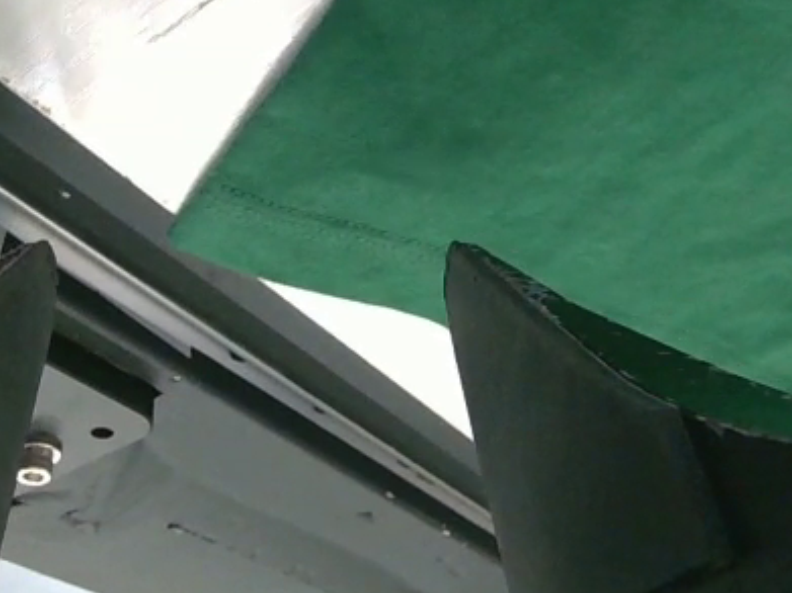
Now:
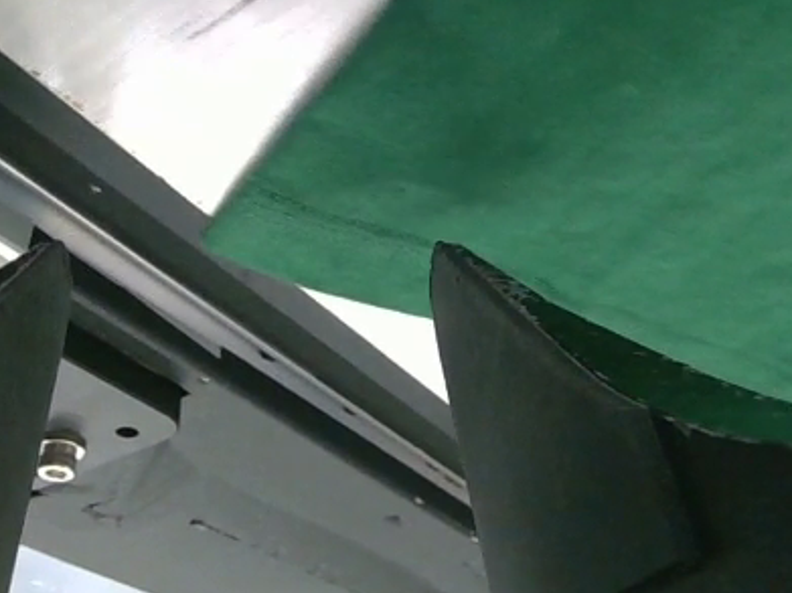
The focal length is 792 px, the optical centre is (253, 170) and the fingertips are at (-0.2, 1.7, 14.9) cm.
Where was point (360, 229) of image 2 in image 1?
[316, 220]
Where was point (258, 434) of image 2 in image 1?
[230, 432]
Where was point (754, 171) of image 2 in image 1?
[676, 153]
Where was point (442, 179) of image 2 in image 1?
[391, 170]
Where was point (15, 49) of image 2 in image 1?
out of view
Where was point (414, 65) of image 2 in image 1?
[358, 62]
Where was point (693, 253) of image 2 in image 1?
[628, 235]
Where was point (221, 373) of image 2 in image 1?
[192, 372]
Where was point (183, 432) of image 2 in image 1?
[157, 431]
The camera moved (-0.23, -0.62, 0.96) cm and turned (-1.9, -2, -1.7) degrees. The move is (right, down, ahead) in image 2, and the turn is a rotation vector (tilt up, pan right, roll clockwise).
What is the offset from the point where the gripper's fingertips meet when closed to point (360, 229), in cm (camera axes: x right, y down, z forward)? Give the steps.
Same point in image 1: (316, 220)
Lens distortion: small
Corrected for the turn = (316, 220) rotated by (1.9, 2, 1.7) degrees = (343, 196)
Disparity in y = 196 − 229 = -33 px
Pixels from centre = 196 − 170 = 26 px
Depth = (focal length × move down − pixels from centre × move ahead) / disparity = (792 × (-0.62) − 26 × 0.96) / (-33) = (-491.04 − 24.96) / (-33) = -516 / (-33) = 15.6 cm
Right of the camera = (x − centre x) × depth / focal length = (360 − 253) × 15.6 / 792 = 2.1 cm
Down from the camera = (y − centre y) × depth / focal length = (229 − 170) × 15.6 / 792 = 1.2 cm
Offset = (right, down, depth) − fingertips = (2.1, 1.2, 15.6) − (-0.2, 1.7, 14.9) = (2.3, -0.5, 0.7) cm
Would closing now pinch that exact spot? maybe
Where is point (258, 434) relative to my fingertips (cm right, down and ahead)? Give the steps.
Same point in image 1: (230, 432)
Lens distortion: small
Corrected for the turn = (230, 432) rotated by (1.9, 2, 1.7) degrees = (250, 403)
Disparity in y = 403 − 434 = -31 px
Pixels from centre = 403 − 170 = 233 px
Depth = (focal length × move down − pixels from centre × move ahead) / disparity = (792 × (-0.62) − 233 × 0.96) / (-31) = (-491.04 − 223.68) / (-31) = -714.72 / (-31) = 23.1 cm
Right of the camera = (x − centre x) × depth / focal length = (258 − 253) × 23.1 / 792 = 0.1 cm
Down from the camera = (y − centre y) × depth / focal length = (434 − 170) × 23.1 / 792 = 7.7 cm
Offset = (right, down, depth) − fingertips = (0.1, 7.7, 23.1) − (-0.2, 1.7, 14.9) = (0.3, 6.0, 8.2) cm
Would closing now pinch that exact spot? no
